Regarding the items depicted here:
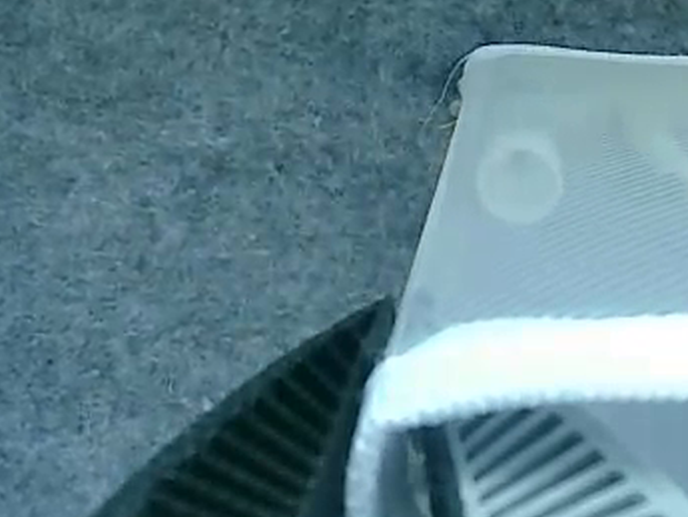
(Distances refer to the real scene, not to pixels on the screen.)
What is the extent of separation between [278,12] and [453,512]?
0.664 feet

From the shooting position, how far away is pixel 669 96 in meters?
0.255

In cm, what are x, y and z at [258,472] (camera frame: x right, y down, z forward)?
(-0.9, 2.3, 9.9)

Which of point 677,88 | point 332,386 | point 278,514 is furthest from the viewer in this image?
point 677,88

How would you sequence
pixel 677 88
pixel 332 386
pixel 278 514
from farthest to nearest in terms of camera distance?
pixel 677 88, pixel 332 386, pixel 278 514

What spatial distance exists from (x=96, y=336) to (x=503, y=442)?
0.199 m

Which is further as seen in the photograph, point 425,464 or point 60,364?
point 60,364

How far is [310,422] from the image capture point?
0.358 feet

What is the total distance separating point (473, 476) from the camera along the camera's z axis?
9.6cm

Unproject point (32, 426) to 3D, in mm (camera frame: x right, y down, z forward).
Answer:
(-90, 48, 280)

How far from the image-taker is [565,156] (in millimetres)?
253

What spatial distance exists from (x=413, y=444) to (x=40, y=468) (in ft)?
0.655

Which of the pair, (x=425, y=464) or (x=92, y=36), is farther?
(x=92, y=36)

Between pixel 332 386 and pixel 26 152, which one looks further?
pixel 26 152

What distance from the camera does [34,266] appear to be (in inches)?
10.92

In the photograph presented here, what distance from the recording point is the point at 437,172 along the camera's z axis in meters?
0.270

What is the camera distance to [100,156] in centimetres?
27.4

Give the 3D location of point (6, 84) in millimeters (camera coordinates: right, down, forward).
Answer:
(-98, -51, 275)

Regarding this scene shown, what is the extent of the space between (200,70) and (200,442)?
18.7 centimetres

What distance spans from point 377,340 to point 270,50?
0.538ft

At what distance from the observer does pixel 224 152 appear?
273 mm

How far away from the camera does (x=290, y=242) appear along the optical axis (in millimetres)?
273
